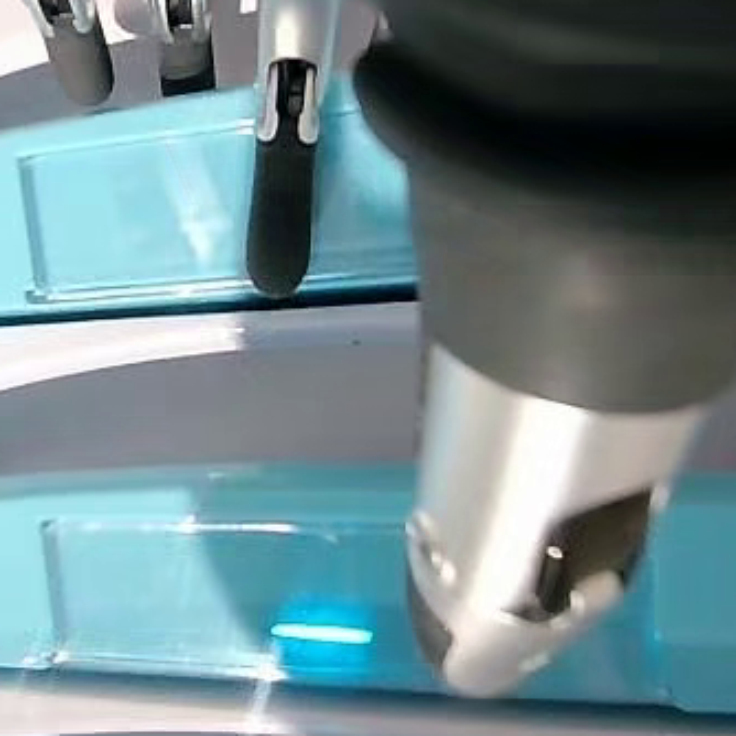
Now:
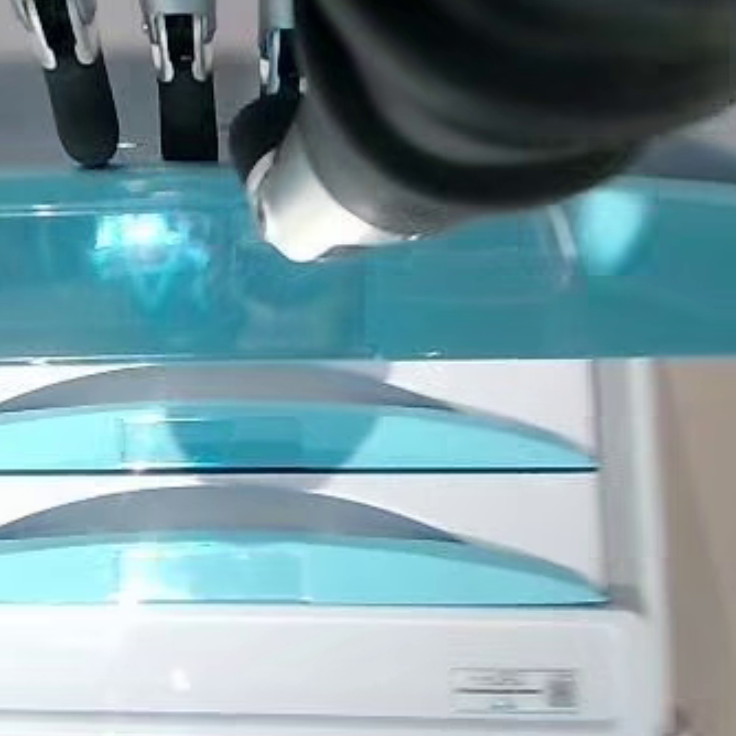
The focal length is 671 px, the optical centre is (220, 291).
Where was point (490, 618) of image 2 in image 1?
out of view
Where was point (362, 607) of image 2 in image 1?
out of view
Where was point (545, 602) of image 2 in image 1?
out of view
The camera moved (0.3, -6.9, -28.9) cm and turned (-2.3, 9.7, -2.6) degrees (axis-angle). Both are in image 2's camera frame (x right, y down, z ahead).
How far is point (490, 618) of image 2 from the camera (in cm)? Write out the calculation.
Match in image 1: out of view, so can't triangulate
Depth by eye: about 35.9 cm
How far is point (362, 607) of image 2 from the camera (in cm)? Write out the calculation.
Match in image 1: out of view, so can't triangulate
Depth by eye: about 36.2 cm
